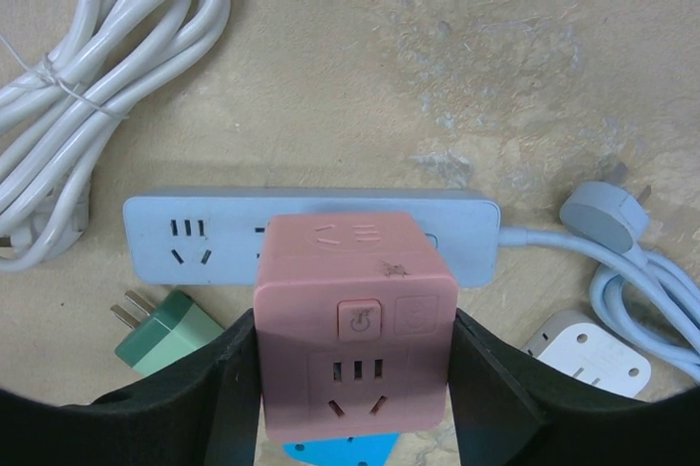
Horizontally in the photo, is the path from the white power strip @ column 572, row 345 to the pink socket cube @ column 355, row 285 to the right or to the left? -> left
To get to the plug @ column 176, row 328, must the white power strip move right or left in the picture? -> left
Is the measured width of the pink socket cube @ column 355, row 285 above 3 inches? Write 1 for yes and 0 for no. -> 0
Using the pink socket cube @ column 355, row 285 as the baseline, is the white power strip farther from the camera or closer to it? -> farther
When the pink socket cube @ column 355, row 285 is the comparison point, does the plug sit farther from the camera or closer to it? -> farther
